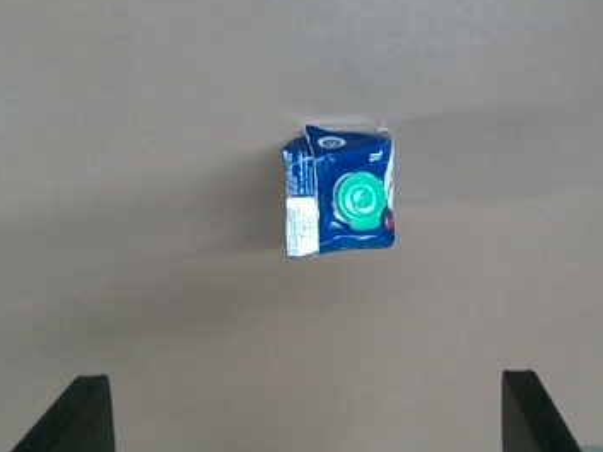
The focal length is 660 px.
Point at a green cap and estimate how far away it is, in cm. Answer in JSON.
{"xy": [359, 198], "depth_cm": 41.1}
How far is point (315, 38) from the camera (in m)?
0.591
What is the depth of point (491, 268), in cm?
61.9
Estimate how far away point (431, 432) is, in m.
0.637
